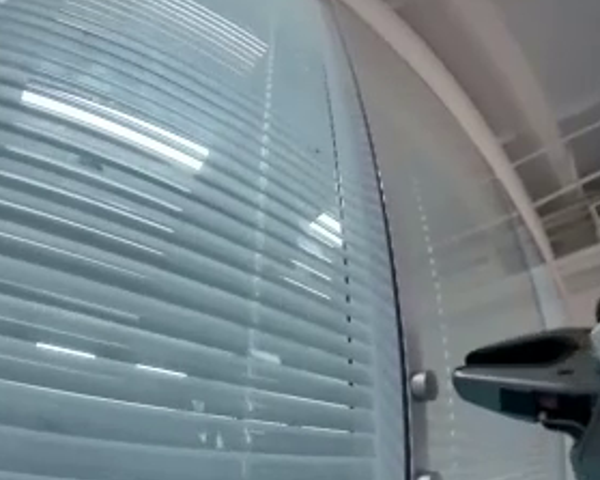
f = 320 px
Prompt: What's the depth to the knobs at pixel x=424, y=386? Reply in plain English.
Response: It's 29.5 cm away.

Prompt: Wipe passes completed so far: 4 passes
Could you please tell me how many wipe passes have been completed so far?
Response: So far, 4 passes have been completed.

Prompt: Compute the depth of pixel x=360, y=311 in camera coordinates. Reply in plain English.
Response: Roughly 33.7 cm.

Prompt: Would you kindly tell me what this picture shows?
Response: The picture shows horizontal blinds behind reflective glass, with small round metallic knobs near the glass edge and part of a dark gripper at the right.

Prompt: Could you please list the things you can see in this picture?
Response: Blinds, glass panel, round knobs, dark gripper

